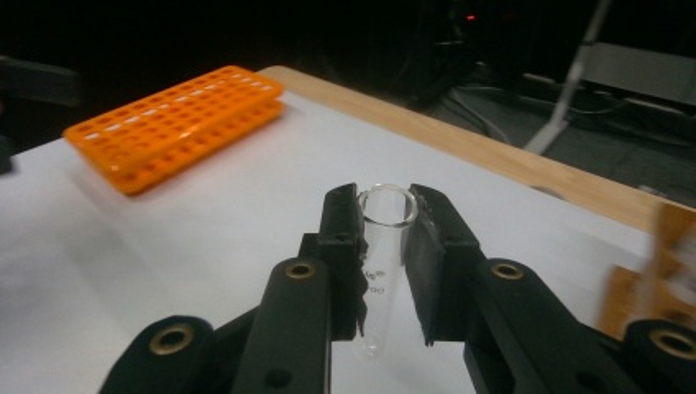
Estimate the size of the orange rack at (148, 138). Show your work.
Real size ≈ 23.6 cm
Edge pixels: (91, 165), (280, 89)
Size in pixels = √((280 - 91)² + (165 - 89)²) = 204 px
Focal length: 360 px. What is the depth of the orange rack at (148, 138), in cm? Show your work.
Depth = focal length · real size / size in pixels = 360 · 23.6 / 204 = 41.6 cm
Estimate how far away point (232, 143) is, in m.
0.47
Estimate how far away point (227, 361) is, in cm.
6.2
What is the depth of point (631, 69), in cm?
133.2
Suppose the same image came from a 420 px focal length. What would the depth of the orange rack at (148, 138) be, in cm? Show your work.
Depth = focal length · real size / size in pixels = 420 · 23.6 / 204 = 48.6 cm
